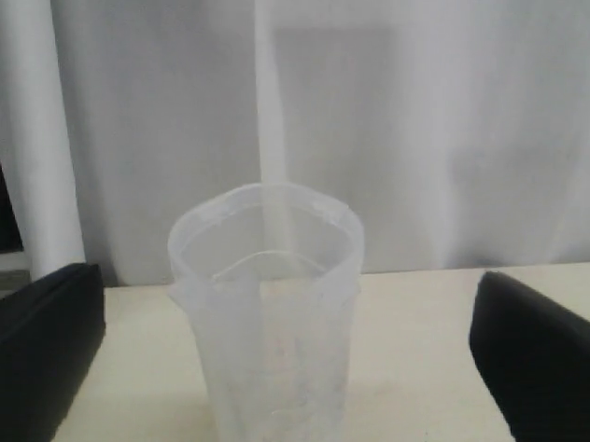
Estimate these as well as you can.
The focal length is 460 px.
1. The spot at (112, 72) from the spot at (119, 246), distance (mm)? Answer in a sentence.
The segment joining the spot at (112, 72) and the spot at (119, 246) has a length of 157 mm.
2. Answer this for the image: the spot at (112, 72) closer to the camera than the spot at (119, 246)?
Yep.
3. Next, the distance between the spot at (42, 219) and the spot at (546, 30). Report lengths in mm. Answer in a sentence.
The distance from the spot at (42, 219) to the spot at (546, 30) is 382 mm.
